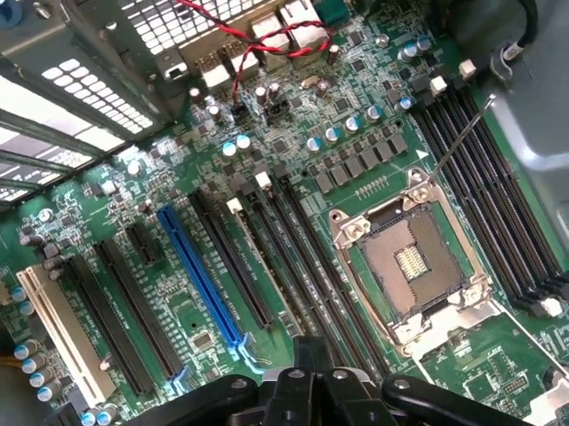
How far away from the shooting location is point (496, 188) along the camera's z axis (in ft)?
0.709

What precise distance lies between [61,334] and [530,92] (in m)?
0.293

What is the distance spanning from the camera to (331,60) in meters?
0.211

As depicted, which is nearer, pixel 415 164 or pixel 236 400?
pixel 236 400

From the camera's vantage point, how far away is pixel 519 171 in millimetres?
220

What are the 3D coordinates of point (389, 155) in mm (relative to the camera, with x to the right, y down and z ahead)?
(63, -37, 209)

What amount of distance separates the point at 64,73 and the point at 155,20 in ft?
0.162

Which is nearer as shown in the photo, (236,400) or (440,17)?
(236,400)

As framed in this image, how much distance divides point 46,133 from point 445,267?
0.738 ft

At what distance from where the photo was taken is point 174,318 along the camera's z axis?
0.210m

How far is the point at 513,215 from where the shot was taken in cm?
21.6

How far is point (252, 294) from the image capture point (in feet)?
0.666

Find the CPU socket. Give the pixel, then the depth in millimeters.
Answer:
[411, 261], 217 millimeters

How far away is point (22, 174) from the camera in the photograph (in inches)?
6.96

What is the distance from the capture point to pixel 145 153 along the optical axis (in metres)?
0.210

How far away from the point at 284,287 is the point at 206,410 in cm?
12.6

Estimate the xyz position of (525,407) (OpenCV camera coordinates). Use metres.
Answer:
(0.154, 0.121, 0.220)
